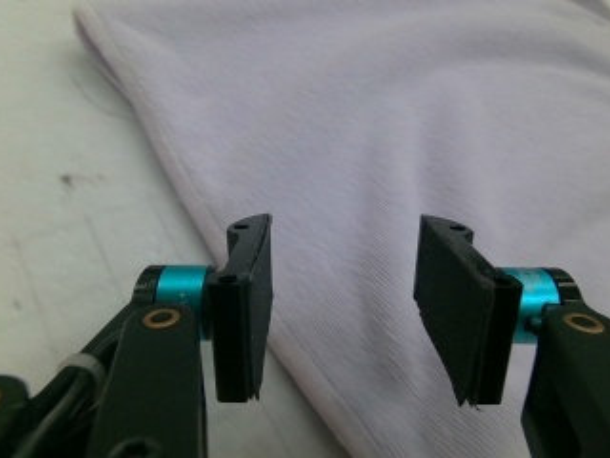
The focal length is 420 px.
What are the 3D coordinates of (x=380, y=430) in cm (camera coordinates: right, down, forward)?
(2.0, 5.4, 11.1)

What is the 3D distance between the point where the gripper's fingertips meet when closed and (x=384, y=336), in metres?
0.033

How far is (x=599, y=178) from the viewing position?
20.7 centimetres

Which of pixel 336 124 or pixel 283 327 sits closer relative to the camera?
pixel 283 327

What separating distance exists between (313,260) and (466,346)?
0.068 meters

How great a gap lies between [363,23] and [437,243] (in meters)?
0.192

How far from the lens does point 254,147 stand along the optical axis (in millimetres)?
162

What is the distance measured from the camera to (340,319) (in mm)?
128

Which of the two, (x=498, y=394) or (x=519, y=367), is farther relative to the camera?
(x=519, y=367)

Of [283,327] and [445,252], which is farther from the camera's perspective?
[283,327]

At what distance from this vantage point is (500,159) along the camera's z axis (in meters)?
0.197

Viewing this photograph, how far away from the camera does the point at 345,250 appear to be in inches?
5.64

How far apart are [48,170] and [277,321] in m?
0.090

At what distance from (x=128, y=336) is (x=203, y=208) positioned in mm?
79

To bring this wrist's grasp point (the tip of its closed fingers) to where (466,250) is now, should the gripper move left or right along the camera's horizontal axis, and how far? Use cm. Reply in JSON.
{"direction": "right", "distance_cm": 2.3}

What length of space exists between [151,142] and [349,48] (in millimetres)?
124

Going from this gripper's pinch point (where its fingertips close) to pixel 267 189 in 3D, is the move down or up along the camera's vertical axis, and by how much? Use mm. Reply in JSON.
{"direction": "up", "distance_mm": 22}

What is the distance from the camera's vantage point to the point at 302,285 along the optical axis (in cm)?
13.2

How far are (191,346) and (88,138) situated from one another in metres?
0.114

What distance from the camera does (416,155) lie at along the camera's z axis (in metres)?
0.182

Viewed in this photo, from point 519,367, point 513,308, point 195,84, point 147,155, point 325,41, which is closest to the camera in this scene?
point 513,308

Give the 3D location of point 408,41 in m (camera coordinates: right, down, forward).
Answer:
(0.059, -0.107, 0.235)

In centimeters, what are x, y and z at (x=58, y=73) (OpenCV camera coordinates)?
(-9.7, -6.1, 16.2)

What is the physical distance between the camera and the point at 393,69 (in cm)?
21.9

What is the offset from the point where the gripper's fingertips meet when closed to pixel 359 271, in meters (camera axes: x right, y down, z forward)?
(0.009, 0.007, 0.026)

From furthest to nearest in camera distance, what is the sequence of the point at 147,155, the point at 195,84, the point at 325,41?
the point at 325,41 → the point at 195,84 → the point at 147,155

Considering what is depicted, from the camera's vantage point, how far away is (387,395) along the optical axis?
117mm
